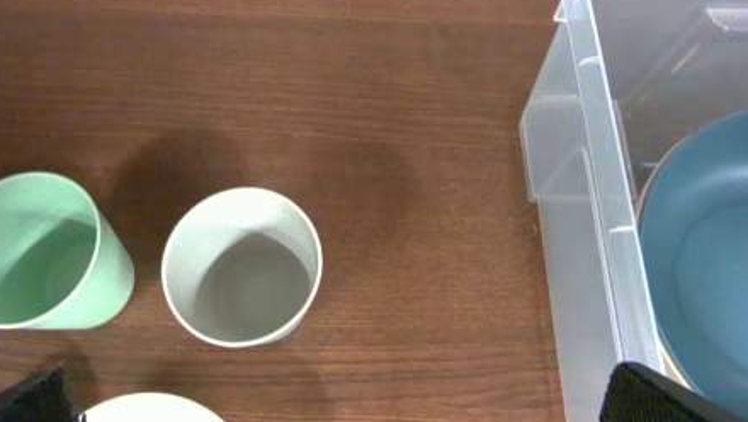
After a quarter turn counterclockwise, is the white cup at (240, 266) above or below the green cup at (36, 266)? Above.
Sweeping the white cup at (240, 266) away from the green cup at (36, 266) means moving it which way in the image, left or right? Right.
